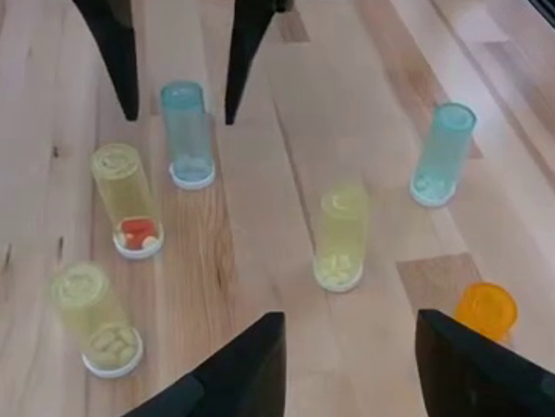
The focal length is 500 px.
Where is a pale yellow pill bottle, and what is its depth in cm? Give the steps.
Location: (82, 293)
Endpoints: (73, 332), (120, 308)
Apparent size = sqrt((120 - 73)^2 + (332 - 308)^2) = 53 px
Physical size: about 2.0 cm
Depth = focal length * physical size / apparent size = 500 * 2.0 / 53 = 18.9 cm
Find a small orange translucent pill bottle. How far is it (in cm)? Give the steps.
Location: (486, 311)
Endpoints: (462, 296), (514, 322)
Apparent size = sqrt((514 - 462)^2 + (322 - 296)^2) = 58 px
Physical size: about 2.2 cm
Depth = focal length * physical size / apparent size = 500 * 2.2 / 58 = 19.0 cm
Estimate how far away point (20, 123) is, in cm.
32.6
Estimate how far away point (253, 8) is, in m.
0.249
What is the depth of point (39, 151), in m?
0.313
